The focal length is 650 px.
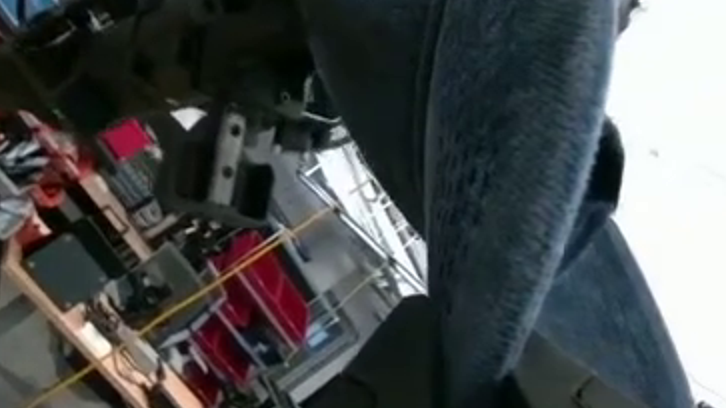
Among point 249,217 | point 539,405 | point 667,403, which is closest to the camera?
point 539,405

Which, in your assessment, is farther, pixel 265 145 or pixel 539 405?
pixel 265 145

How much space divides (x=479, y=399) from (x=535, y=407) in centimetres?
1.6

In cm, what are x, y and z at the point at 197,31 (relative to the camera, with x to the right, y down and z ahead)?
(-7.9, -8.2, 30.8)

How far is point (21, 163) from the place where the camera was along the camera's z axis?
207.1 cm

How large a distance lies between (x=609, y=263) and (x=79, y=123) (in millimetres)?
343

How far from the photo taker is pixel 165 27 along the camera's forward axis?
1.069 ft

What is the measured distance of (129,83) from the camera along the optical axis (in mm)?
355

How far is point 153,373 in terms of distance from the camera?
9.438ft

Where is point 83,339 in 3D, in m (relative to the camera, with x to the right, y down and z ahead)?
(-1.026, 0.496, 2.378)

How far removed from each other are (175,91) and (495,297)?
0.283m

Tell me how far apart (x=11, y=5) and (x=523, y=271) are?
218.7cm

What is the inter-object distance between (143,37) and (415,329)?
0.982ft

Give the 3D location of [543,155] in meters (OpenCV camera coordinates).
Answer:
(0.023, -0.006, 0.081)

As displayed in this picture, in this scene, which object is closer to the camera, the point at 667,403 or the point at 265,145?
the point at 667,403

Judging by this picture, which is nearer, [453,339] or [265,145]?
[453,339]

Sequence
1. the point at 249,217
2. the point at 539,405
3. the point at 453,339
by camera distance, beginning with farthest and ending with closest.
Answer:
the point at 249,217
the point at 453,339
the point at 539,405

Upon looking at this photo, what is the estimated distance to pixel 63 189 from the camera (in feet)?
7.364

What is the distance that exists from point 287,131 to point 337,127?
0.041m

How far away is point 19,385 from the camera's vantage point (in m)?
3.319

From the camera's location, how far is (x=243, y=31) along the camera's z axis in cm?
29.5

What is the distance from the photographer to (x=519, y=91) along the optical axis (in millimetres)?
84

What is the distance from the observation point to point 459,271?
89 mm
